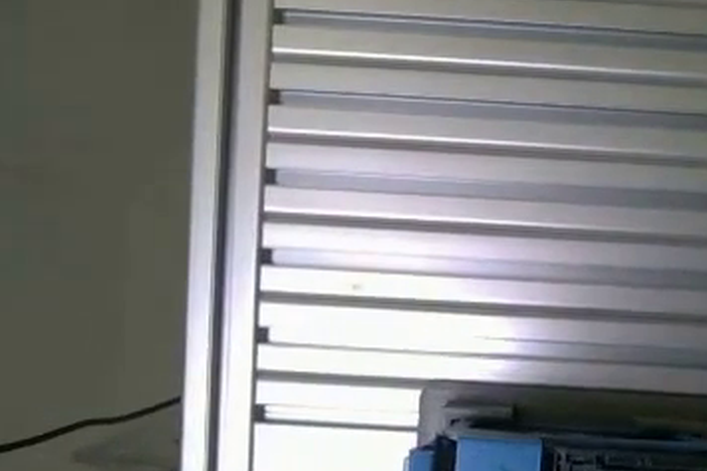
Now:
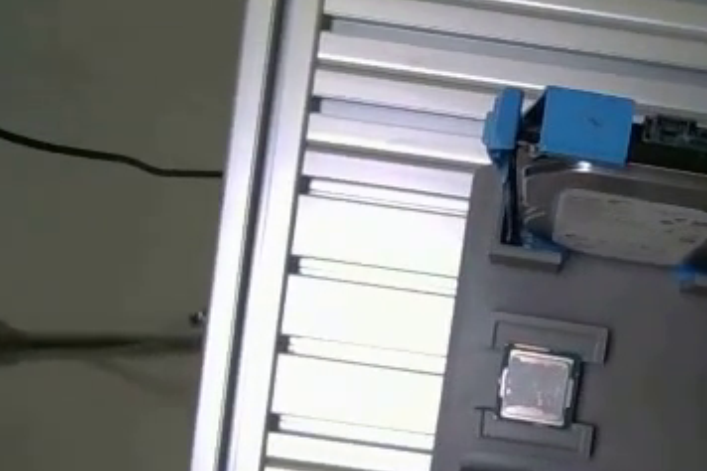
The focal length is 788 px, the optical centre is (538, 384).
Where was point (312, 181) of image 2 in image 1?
[266, 408]
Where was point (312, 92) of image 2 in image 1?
[258, 324]
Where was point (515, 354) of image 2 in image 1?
out of view
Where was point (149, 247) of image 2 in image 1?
[134, 345]
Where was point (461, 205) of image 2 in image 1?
[411, 420]
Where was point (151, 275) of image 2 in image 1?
[139, 372]
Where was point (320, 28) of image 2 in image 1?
[260, 261]
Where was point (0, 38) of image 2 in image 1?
out of view
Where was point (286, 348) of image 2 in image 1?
out of view
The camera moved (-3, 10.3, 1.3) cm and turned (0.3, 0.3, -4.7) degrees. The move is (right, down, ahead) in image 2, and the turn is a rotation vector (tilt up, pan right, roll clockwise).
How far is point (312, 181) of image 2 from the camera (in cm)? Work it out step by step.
Match in image 1: (266, 408)
Lens distortion: small
Corrected for the turn = (266, 408) rotated by (-0.3, -0.3, 4.7) degrees = (260, 390)
Disparity in y = 390 - 181 = 209 px
Pixels from centre = 390 - 384 = 6 px
Depth = (focal length · move down - pixels from centre · move ahead) / disparity = (788 · 10.3 - 6 · 1.3) / 209 = (8116.4 - 7.8) / 209 = 8108.6 / 209 = 38.8 cm
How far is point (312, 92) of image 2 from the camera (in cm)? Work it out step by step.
Match in image 1: (258, 324)
Lens distortion: small
Corrected for the turn = (258, 324) rotated by (-0.3, -0.3, 4.7) degrees = (259, 305)
Disparity in y = 305 - 92 = 213 px
Pixels from centre = 305 - 384 = -79 px
Depth = (focal length · move down - pixels from centre · move ahead) / disparity = (788 · 10.3 - (-79) · 1.3) / 213 = (8116.4 - (-102.7)) / 213 = 8219.1 / 213 = 38.6 cm
